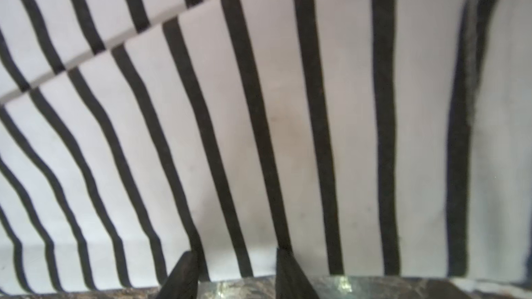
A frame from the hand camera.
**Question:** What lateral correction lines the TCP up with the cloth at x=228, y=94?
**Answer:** 0.3cm left, roughly.

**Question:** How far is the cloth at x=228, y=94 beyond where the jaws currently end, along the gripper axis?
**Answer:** The cloth at x=228, y=94 is 1.2cm ahead.

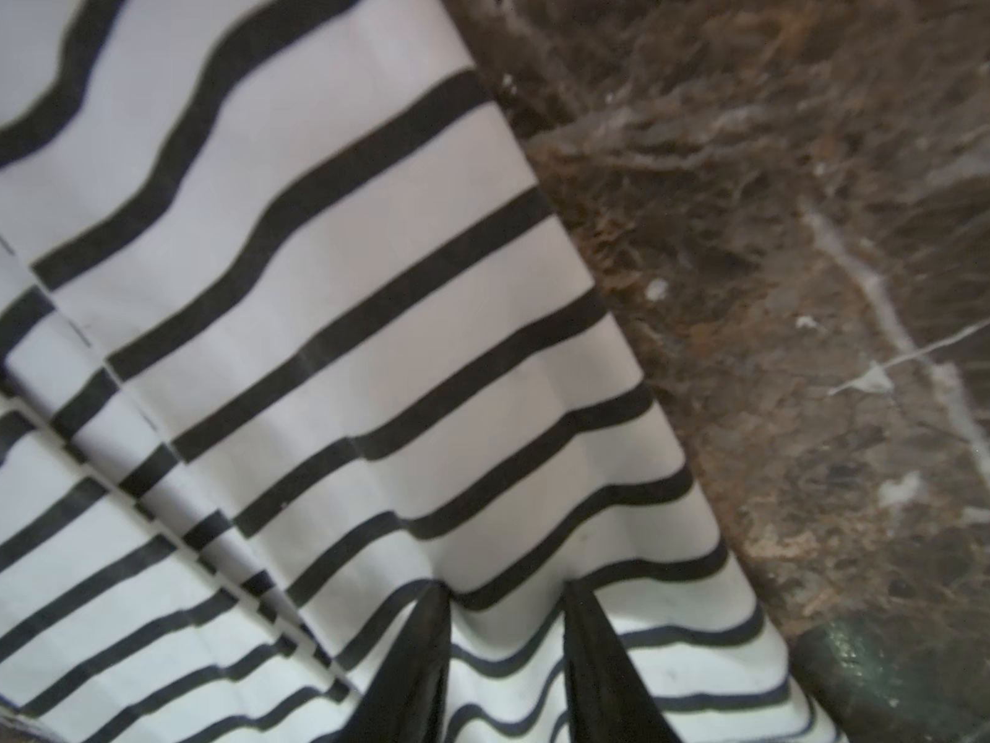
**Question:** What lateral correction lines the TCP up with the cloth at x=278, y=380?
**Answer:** 4.6cm left, roughly.

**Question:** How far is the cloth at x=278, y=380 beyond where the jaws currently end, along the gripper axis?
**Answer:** The cloth at x=278, y=380 is 1.0cm ahead.

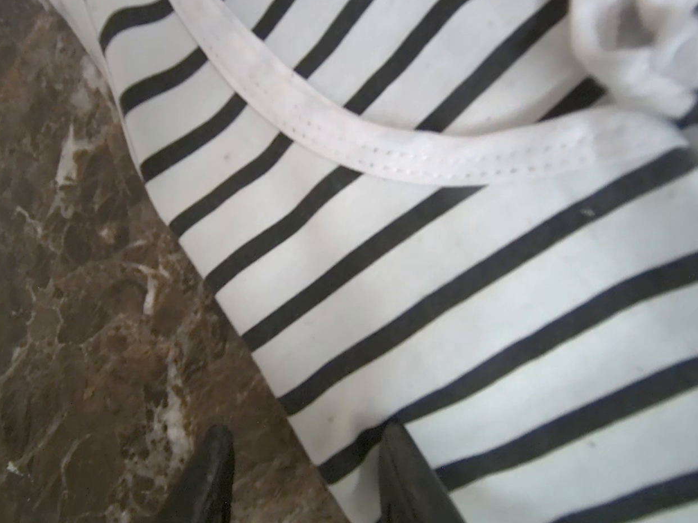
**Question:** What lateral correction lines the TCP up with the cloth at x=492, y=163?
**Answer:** 4.2cm right, roughly.

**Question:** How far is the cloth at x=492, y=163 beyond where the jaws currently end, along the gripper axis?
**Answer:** The cloth at x=492, y=163 is 2.0cm ahead.

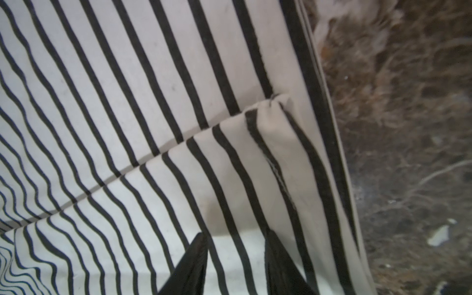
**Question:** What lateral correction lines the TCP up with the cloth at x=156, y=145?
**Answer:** 4.8cm left, roughly.

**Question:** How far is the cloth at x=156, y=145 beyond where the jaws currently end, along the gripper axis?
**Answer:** The cloth at x=156, y=145 is 2.6cm ahead.

